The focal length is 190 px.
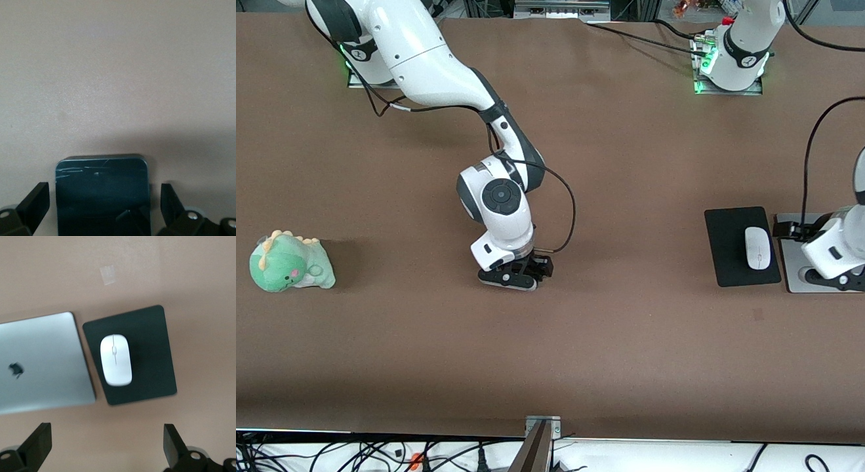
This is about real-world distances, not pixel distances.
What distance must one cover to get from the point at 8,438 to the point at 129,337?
1.406 feet

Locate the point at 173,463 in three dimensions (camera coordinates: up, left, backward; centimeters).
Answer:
(-6.9, -3.5, -11.9)

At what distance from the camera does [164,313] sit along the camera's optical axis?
0.360 metres

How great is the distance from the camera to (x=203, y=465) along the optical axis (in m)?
0.096

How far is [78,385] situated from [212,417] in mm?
323

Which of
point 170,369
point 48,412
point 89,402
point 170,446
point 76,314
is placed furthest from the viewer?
point 48,412

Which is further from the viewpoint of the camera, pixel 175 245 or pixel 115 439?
pixel 115 439

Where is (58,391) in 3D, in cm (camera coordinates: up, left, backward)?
(-8.4, 13.5, -43.0)

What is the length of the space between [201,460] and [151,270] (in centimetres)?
31.0

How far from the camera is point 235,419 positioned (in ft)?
1.462

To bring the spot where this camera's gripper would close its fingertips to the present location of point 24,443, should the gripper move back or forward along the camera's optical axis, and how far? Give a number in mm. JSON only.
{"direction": "back", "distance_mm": 44}

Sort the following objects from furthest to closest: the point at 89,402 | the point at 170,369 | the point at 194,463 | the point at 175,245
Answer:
1. the point at 89,402
2. the point at 170,369
3. the point at 175,245
4. the point at 194,463

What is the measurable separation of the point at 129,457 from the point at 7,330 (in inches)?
17.14

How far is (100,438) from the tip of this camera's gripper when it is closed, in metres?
0.364

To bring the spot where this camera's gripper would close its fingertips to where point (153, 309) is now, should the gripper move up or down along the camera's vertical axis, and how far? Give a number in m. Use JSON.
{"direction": "up", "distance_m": 0.148}

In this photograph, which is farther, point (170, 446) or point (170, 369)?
point (170, 369)

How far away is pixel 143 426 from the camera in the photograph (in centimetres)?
46.7

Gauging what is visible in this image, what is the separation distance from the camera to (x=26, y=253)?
0.334 metres

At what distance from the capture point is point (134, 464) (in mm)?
520

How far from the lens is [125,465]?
0.524 meters

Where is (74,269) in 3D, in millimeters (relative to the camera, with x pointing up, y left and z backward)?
(151, 76, -339)

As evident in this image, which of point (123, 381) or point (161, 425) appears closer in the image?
point (123, 381)

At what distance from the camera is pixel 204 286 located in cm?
33.8

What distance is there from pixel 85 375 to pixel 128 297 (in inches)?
7.26

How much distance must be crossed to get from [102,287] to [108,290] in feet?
0.039

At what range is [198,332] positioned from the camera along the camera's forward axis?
370 millimetres

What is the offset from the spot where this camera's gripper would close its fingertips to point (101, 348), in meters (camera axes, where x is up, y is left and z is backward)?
(0.074, 0.023, -0.218)
